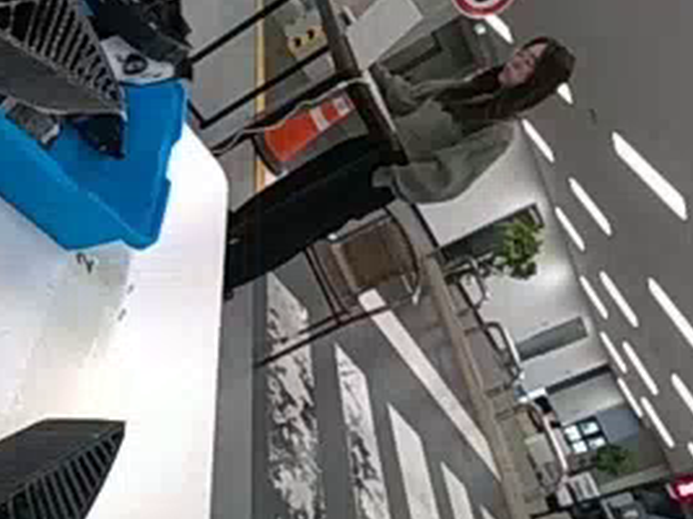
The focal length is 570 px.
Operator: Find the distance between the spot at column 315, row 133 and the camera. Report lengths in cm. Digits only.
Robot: 353.3
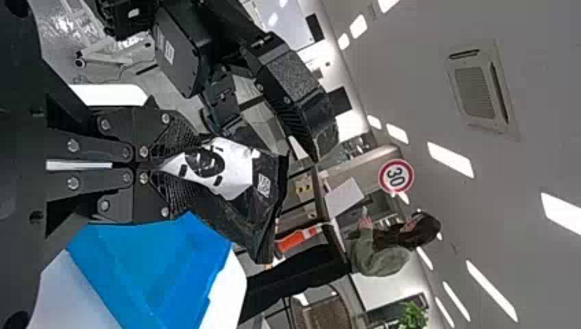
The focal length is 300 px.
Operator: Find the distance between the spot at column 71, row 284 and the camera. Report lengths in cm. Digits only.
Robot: 36.4
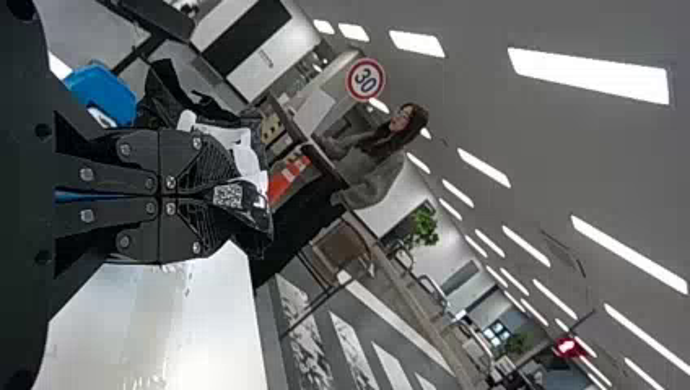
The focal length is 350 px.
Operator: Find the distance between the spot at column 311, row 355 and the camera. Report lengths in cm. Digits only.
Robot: 237.9
